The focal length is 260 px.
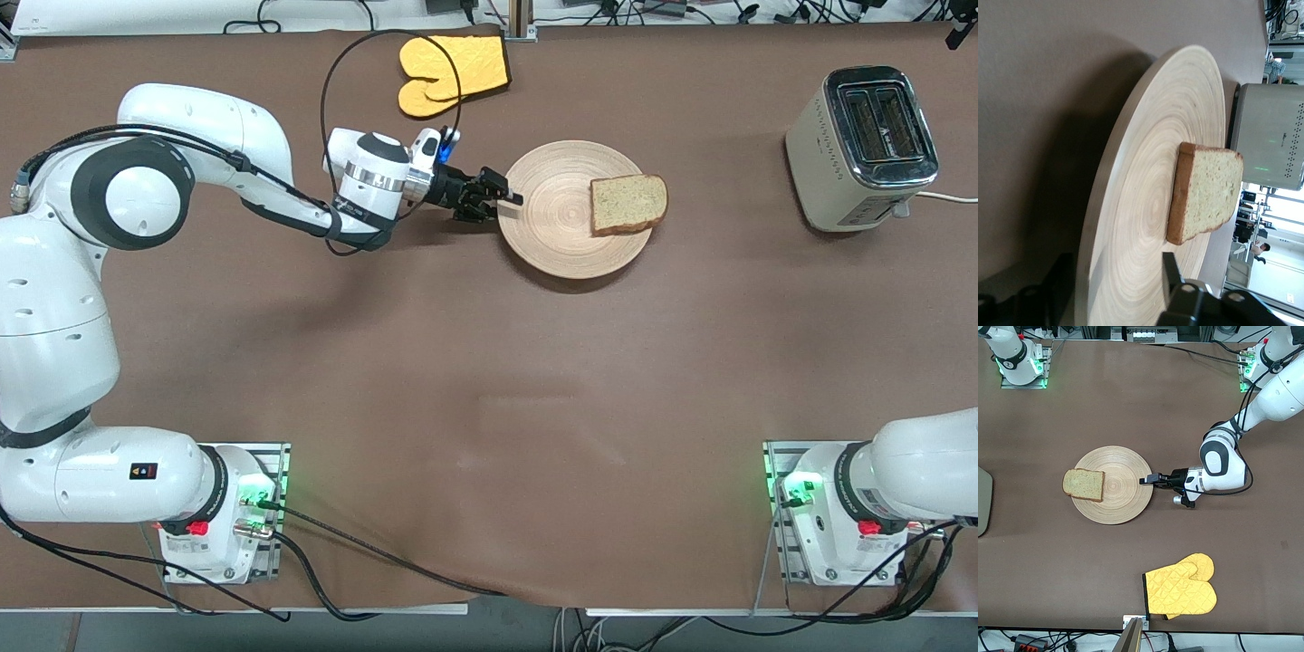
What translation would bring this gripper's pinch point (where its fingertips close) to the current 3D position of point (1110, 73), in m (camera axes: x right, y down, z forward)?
(-0.007, -0.126, 0.019)

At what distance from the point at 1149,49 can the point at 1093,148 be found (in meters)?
0.108

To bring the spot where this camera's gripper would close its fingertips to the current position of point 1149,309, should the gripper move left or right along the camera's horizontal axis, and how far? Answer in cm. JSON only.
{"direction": "right", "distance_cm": 2.3}

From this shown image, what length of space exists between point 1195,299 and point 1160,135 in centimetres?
15.5

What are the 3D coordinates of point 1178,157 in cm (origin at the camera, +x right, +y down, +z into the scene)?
(4.0, -0.6, 28.5)

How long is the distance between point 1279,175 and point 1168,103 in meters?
0.519

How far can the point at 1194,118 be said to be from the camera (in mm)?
296

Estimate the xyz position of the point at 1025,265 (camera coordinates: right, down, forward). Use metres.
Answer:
(-0.064, 0.057, 0.142)

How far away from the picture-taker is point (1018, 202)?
0.132m

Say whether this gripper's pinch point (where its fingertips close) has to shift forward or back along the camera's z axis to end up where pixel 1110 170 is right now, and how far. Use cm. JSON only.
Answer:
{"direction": "back", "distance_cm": 4.2}

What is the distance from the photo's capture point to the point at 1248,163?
65.7cm

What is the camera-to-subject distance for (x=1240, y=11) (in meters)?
0.543

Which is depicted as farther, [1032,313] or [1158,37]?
[1158,37]

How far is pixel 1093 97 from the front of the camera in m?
0.170

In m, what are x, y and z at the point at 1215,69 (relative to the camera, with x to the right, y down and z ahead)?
(0.076, -0.096, 0.271)

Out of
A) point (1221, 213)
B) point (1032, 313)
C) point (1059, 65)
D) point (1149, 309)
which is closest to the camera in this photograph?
point (1032, 313)

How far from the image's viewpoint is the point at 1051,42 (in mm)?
134

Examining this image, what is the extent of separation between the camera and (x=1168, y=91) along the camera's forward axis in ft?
0.699

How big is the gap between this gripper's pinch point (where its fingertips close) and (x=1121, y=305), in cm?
6.8

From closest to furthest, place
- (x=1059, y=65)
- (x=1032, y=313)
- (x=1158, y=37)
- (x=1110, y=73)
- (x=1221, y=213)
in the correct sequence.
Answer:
(x=1032, y=313) → (x=1059, y=65) → (x=1110, y=73) → (x=1158, y=37) → (x=1221, y=213)

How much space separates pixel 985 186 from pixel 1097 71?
0.097 m

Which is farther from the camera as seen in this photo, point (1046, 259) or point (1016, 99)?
point (1046, 259)

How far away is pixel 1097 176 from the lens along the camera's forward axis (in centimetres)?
12.4

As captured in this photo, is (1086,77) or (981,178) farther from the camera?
(1086,77)

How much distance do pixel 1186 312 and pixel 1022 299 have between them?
0.067 metres

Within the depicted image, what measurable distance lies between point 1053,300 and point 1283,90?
0.648 m

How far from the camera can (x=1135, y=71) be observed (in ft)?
0.694
